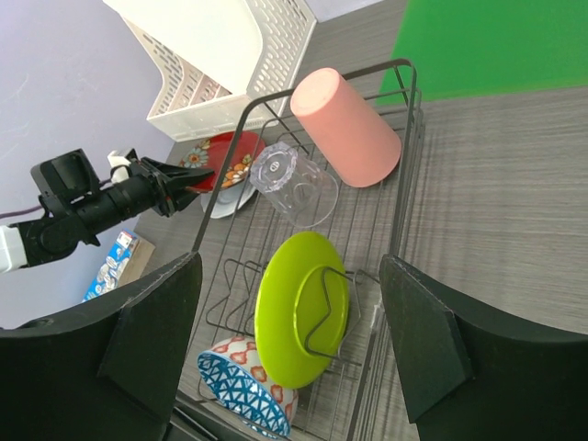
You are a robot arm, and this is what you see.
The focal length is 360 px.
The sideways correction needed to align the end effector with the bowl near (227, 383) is 71 millimetres left.
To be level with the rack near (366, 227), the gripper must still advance 196 millimetres.
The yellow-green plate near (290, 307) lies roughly 170 millimetres from the fingertips.
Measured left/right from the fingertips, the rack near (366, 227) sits 89 millimetres right.
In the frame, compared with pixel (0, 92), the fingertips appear lower.
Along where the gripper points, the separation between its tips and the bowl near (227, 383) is 31 millimetres.
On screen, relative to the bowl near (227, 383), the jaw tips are higher.
